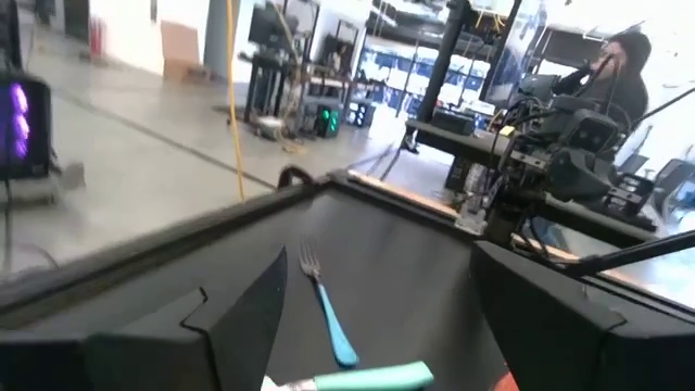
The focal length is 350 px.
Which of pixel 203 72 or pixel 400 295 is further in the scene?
pixel 203 72

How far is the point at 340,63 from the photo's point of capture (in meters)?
4.63

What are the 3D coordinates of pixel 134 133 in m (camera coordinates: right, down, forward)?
(-2.042, -0.618, 3.296)

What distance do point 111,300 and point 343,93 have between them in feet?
15.98

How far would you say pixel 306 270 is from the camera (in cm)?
44.6

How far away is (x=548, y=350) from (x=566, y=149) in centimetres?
44.6

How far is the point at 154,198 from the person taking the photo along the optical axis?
2.23m

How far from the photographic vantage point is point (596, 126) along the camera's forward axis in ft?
1.48

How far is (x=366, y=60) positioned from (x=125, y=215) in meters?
3.86

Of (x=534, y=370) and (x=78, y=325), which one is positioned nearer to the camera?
(x=534, y=370)

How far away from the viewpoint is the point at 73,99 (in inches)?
147.01

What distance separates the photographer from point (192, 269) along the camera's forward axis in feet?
1.30

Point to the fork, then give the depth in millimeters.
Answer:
(325, 304), 386 millimeters

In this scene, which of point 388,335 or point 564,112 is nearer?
point 388,335

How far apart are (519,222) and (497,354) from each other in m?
0.33

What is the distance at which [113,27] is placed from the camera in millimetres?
4761

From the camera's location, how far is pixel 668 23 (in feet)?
10.56

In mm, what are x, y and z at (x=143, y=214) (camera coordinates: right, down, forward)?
(-1194, 93, 2022)
